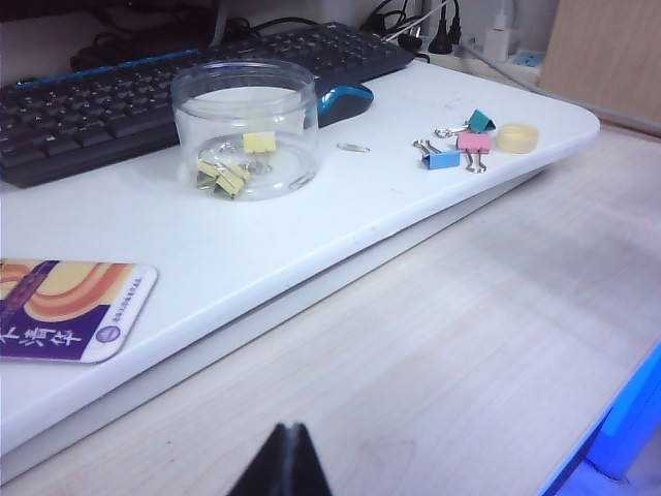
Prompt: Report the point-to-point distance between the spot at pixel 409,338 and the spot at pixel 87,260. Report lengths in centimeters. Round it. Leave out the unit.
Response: 20

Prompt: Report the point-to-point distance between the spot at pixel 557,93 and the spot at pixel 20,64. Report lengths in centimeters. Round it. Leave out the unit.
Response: 64

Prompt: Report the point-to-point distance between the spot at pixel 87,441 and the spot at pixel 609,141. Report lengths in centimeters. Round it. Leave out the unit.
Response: 57

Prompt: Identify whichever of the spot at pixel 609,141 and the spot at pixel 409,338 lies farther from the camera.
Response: spot at pixel 609,141

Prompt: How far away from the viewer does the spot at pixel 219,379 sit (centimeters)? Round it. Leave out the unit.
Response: 28

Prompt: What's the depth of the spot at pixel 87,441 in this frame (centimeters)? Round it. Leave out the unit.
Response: 24

